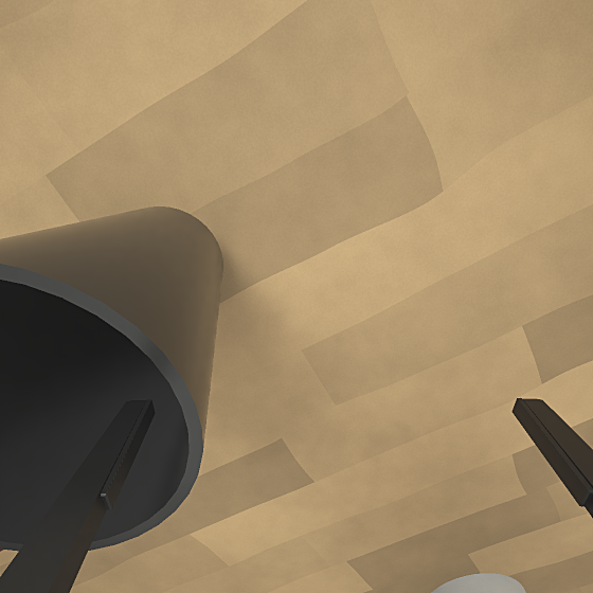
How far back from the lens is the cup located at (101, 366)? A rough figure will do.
6 in
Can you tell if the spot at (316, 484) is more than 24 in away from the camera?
No
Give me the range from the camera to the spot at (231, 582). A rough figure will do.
11 in
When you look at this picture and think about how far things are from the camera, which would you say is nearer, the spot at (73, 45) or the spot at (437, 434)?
The spot at (73, 45)
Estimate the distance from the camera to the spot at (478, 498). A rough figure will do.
10 in
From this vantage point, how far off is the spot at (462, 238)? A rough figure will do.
7 in
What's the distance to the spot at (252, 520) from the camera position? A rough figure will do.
10 in
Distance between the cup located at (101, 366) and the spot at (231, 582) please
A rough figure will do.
10 in
